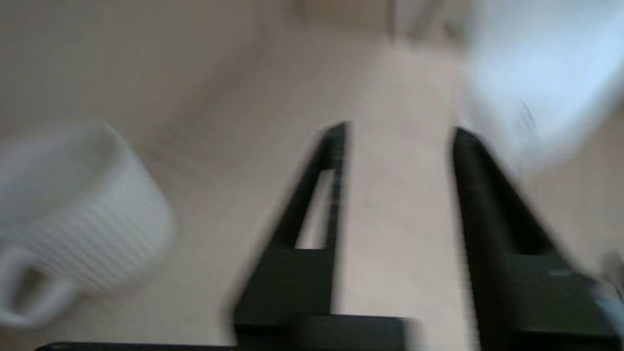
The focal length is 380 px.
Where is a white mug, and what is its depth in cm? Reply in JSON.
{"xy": [83, 219], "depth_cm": 23.9}
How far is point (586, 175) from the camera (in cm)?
130.1
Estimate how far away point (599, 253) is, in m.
1.12
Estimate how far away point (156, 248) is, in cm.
29.7
